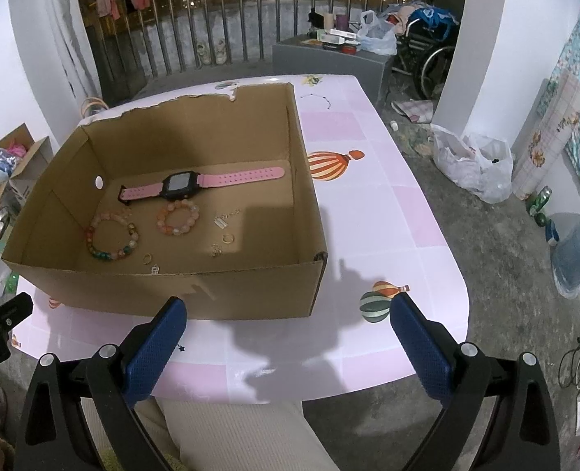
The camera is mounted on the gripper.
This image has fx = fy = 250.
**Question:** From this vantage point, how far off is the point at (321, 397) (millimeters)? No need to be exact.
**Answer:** 189 mm.

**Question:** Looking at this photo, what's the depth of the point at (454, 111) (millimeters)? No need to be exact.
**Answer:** 1010 mm.

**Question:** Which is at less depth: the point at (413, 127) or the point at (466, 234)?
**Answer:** The point at (466, 234).

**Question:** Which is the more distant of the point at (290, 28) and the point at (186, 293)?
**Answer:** The point at (290, 28).

